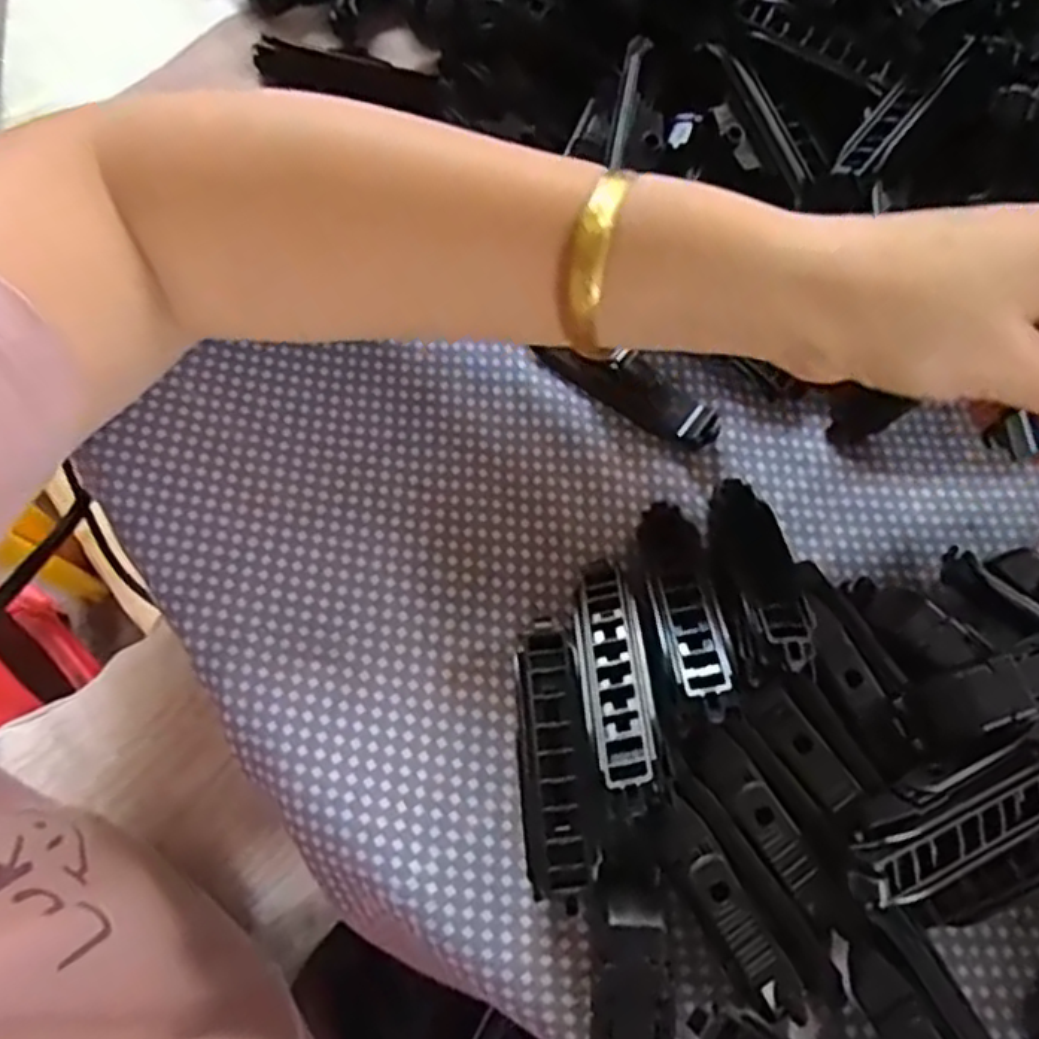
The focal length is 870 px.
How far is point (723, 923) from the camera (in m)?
0.24
